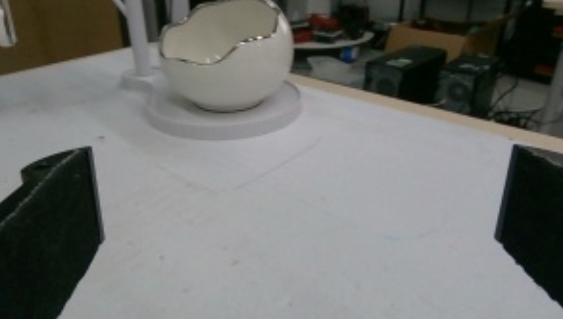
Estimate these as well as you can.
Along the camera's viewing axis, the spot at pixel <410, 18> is 10.4 feet out.
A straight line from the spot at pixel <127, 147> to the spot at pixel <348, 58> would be 9.2 feet long.
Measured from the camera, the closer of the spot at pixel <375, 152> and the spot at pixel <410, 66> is the spot at pixel <375, 152>.
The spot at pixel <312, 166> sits 1.1 feet from the camera.
